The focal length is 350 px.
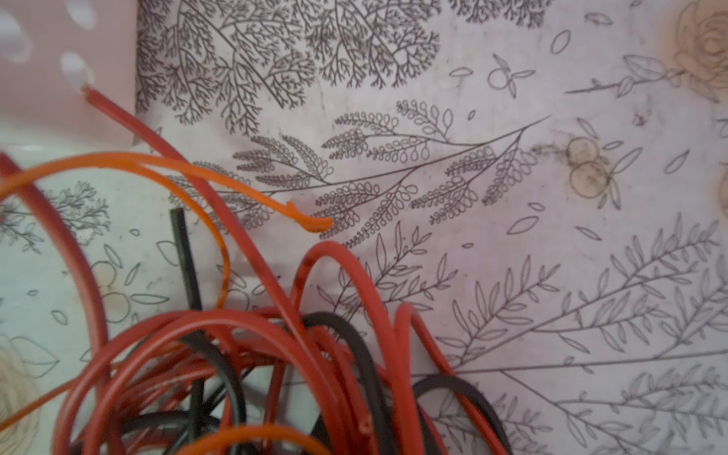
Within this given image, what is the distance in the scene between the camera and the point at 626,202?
0.311 ft

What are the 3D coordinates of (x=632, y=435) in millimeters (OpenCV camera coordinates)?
(74, 53, 94)

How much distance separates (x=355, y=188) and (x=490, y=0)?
64mm

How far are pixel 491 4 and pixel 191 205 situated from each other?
0.337 feet

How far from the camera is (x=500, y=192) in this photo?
0.10 m

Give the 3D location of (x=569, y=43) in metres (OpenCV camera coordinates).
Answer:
(0.059, -0.049, 0.096)

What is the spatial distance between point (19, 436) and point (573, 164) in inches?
7.04

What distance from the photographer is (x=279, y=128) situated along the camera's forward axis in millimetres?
101

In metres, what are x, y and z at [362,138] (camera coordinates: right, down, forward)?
(0.000, -0.024, 0.100)

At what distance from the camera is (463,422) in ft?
0.32

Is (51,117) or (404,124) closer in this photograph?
(51,117)

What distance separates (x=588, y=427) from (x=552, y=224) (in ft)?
0.17

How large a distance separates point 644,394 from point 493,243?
0.06m

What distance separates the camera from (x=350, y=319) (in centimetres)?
9.9

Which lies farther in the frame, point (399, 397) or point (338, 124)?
point (338, 124)

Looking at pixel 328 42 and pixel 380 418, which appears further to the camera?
pixel 328 42

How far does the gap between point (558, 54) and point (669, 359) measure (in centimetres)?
8.5

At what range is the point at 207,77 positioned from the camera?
0.10m

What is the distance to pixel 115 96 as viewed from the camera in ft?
0.30

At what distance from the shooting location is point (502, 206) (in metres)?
0.10

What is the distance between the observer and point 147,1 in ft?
0.34
